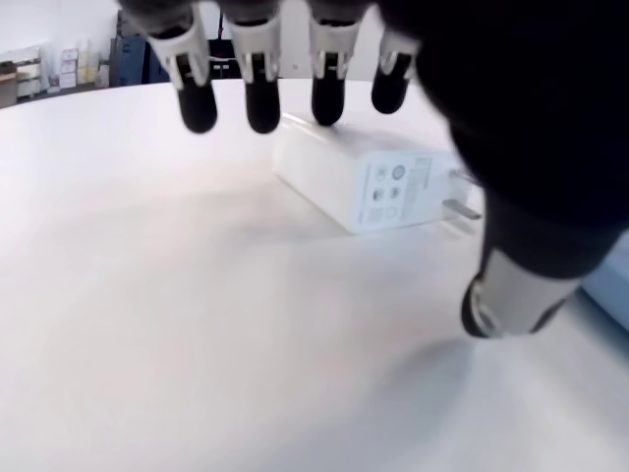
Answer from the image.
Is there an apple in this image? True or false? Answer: false
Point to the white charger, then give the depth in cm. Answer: (x=374, y=182), 13 cm
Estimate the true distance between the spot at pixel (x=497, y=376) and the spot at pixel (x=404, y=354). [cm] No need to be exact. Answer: approximately 2 cm
